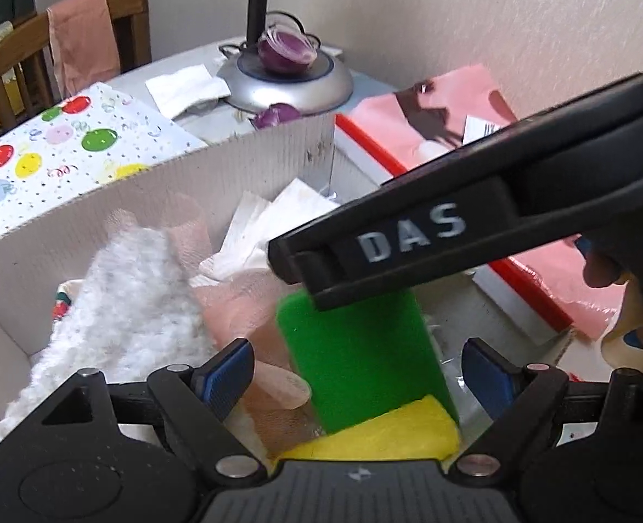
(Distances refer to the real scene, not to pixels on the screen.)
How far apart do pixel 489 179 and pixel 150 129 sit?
1.467 feet

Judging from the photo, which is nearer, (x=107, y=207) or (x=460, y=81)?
(x=107, y=207)

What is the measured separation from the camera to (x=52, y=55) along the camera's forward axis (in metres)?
0.725

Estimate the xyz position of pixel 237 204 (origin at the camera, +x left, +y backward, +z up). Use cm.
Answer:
(6.0, -28.6, 4.0)

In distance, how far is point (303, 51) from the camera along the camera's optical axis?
44.4 cm

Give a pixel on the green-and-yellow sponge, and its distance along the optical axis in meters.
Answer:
(363, 354), 0.195 meters

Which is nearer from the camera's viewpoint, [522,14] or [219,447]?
[219,447]

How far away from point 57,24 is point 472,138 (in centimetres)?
91.4

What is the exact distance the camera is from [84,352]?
13.7cm

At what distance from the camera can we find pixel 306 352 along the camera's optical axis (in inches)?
7.66

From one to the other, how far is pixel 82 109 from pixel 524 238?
554mm

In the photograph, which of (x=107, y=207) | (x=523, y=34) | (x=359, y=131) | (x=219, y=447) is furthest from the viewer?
(x=523, y=34)

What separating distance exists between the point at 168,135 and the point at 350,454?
0.380m

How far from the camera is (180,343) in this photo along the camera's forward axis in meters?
0.133

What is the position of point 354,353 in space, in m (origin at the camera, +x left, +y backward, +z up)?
(-0.016, -0.195, -0.044)

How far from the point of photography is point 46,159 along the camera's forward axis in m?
0.386

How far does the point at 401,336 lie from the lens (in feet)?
0.646

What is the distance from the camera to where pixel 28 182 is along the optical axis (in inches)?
14.22
